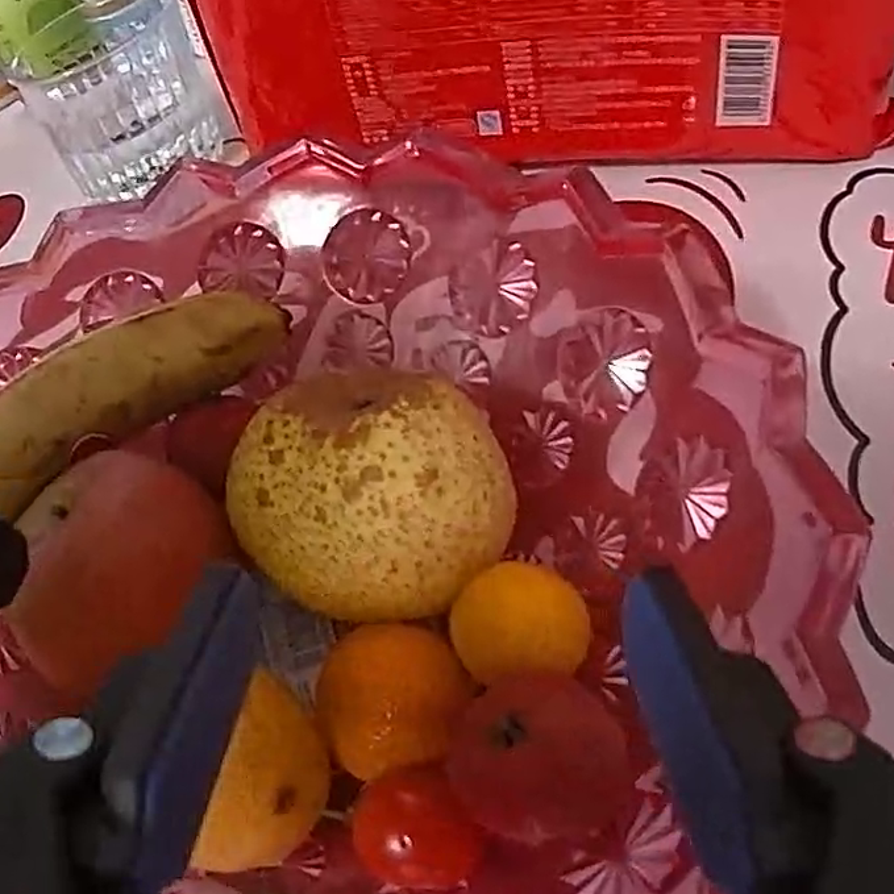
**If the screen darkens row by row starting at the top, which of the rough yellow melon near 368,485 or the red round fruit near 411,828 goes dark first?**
the rough yellow melon

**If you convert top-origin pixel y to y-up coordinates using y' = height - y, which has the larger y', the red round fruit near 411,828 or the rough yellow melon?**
the rough yellow melon

